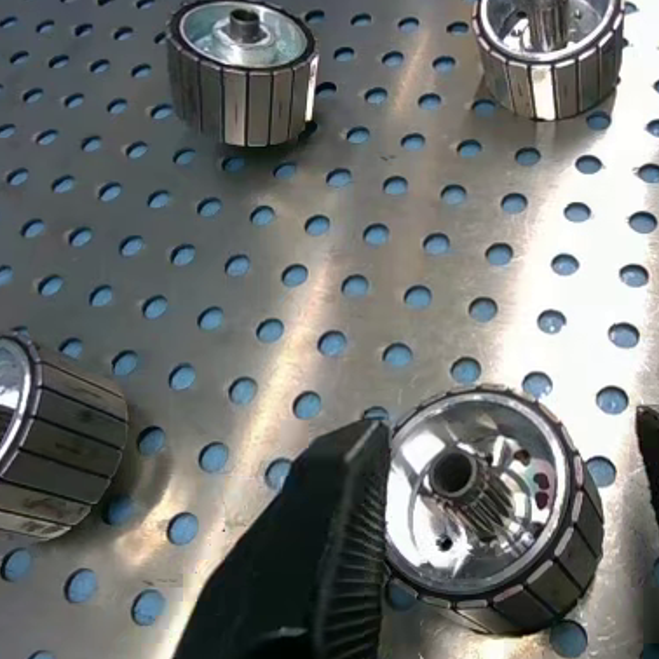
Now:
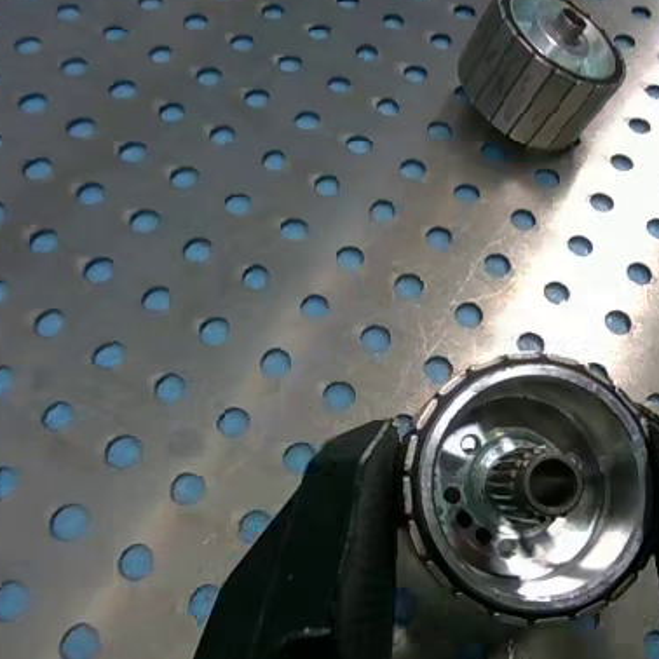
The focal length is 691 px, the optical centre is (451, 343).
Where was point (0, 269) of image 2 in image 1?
out of view
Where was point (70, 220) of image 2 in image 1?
out of view
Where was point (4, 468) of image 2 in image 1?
out of view
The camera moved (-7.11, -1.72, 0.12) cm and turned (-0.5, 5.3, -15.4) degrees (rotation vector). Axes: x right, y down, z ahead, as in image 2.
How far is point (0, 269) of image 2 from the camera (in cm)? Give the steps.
In image 1: out of view, so can't triangulate
Estimated depth ≈ 14.7 cm
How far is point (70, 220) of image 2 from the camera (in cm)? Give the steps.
In image 1: out of view, so can't triangulate
Estimated depth ≈ 15.4 cm
